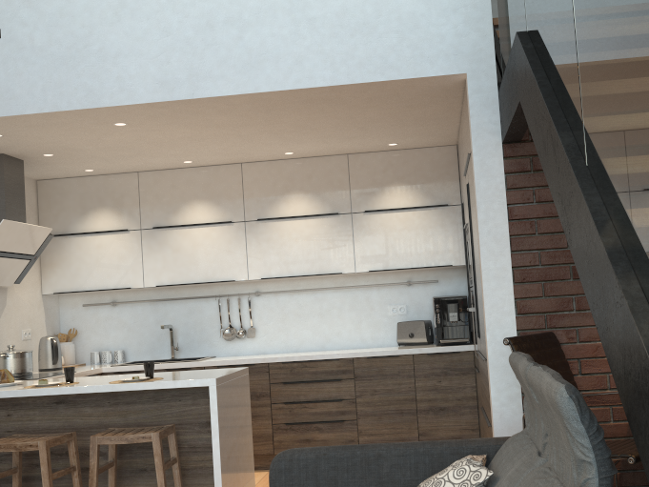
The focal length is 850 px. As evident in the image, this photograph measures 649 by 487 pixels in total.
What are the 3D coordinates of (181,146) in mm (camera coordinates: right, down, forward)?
(-1010, -687, 6018)

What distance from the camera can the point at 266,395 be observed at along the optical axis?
6.39 m

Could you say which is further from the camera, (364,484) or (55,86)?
(55,86)

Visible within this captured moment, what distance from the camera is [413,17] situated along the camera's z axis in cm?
460

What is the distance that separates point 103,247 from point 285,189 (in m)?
1.57

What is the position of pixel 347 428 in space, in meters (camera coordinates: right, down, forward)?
(0.17, 1.38, 6.30)

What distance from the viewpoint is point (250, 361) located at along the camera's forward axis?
641 centimetres

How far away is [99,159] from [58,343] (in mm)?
1488

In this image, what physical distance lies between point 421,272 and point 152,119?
2703 millimetres

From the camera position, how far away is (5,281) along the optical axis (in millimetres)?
6207

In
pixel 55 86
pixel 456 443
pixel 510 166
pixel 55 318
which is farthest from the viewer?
pixel 55 318

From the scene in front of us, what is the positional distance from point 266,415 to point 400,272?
1.59 m

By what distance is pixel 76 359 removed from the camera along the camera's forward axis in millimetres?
7221

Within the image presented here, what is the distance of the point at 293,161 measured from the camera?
6.76m

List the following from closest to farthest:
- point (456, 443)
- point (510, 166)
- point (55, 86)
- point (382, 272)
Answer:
point (456, 443) < point (510, 166) < point (55, 86) < point (382, 272)

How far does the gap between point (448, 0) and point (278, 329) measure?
10.9 feet

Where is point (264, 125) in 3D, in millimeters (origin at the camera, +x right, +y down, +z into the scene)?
(-388, -766, 5507)

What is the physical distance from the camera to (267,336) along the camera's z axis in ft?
23.0

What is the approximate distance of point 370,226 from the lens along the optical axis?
6.64m

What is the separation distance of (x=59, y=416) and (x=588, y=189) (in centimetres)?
369

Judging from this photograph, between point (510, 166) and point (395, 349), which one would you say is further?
point (395, 349)

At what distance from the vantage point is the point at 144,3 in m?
4.81

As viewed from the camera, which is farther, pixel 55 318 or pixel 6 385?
pixel 55 318
